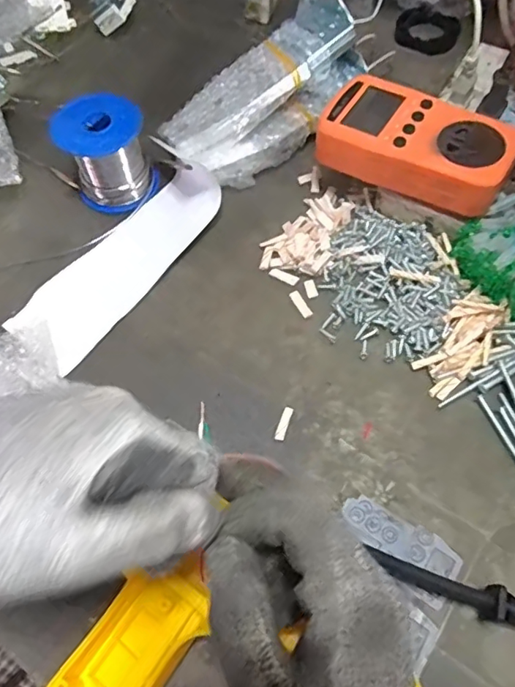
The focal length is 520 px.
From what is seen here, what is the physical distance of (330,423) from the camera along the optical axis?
32.3 centimetres

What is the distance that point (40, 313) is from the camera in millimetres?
357

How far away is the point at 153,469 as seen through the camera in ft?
0.601

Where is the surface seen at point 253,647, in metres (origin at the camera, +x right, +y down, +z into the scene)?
(-0.001, 0.106, 0.181)

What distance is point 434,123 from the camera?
1.118 feet

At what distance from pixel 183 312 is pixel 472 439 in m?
0.206

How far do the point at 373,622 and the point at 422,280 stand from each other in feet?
0.787

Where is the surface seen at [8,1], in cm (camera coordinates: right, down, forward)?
(-22.2, -30.4, 46.2)

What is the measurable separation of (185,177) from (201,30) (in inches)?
8.44

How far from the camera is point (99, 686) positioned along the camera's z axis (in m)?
0.261

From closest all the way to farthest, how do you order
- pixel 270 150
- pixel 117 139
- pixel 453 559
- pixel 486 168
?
pixel 453 559
pixel 486 168
pixel 117 139
pixel 270 150

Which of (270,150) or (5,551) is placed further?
(270,150)

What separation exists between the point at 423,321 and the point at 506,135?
5.10 inches

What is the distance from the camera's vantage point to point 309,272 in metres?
0.369

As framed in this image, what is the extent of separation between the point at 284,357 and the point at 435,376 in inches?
3.84

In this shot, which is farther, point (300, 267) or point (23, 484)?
point (300, 267)

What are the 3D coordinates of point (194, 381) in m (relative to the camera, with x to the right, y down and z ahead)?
(-0.041, 0.025, 0.339)

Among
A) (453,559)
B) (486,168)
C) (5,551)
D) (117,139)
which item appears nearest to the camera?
(5,551)

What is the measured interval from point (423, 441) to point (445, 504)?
0.038 meters

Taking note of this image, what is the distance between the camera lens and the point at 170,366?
344 millimetres

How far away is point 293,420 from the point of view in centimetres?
32.3

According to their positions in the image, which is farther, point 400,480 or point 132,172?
point 132,172

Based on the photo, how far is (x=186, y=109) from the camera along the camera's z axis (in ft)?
1.356
